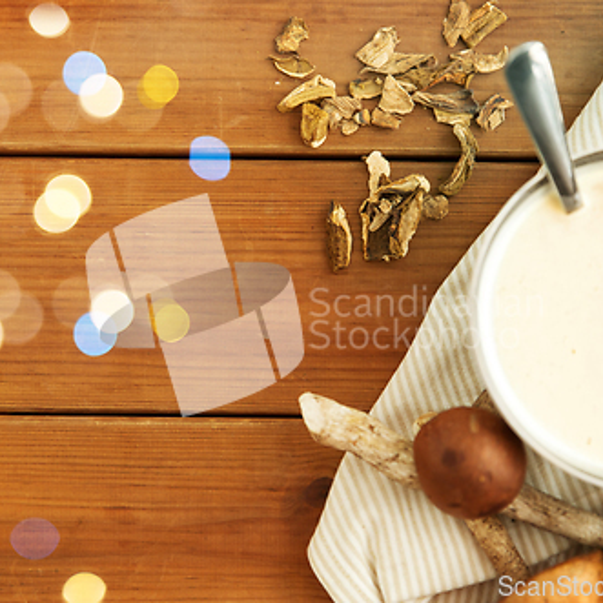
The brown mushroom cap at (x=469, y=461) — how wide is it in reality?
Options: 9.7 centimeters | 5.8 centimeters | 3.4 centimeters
5.8 centimeters
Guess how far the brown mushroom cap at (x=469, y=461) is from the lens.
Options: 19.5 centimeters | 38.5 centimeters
38.5 centimeters
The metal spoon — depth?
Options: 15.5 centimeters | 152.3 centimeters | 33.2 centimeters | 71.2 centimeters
33.2 centimeters
